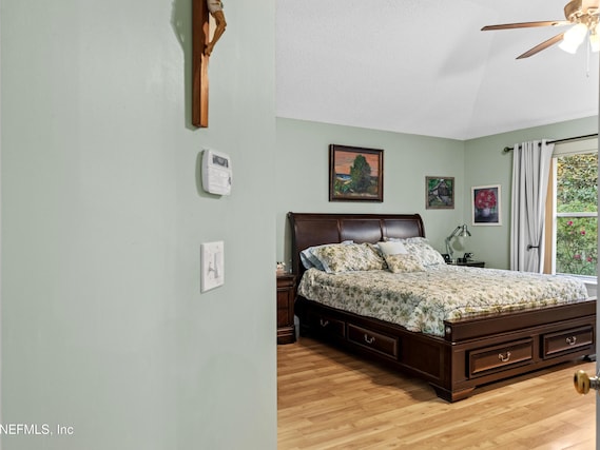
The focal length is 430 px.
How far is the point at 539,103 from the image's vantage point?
493 centimetres

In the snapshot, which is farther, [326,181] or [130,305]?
[326,181]

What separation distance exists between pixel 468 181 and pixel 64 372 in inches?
257

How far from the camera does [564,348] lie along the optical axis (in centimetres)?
353

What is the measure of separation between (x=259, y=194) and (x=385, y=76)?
3.69 meters

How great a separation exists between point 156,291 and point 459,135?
20.2ft

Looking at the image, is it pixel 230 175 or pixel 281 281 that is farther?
pixel 281 281

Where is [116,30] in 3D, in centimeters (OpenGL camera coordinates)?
(-29, 30, -66)

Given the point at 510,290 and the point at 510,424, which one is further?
the point at 510,290

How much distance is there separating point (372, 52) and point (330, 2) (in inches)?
36.2

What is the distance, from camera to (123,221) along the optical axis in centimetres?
67

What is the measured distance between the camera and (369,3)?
3.24m

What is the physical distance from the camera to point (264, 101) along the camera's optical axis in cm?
130

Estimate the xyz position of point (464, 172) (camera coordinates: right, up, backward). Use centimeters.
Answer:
(247, 79, -645)

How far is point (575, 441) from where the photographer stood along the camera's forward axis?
2416 mm

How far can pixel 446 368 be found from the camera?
116 inches

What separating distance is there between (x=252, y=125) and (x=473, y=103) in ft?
15.5

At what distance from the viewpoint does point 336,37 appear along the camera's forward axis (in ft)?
12.2

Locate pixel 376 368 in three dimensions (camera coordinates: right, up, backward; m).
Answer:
(0.65, -1.21, -3.63)

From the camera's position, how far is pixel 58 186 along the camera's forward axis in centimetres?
54

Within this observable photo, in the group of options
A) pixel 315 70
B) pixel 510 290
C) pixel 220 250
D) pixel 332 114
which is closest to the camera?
pixel 220 250

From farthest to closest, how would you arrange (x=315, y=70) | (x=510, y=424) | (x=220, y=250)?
(x=315, y=70), (x=510, y=424), (x=220, y=250)

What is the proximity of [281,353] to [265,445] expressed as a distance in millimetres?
2834
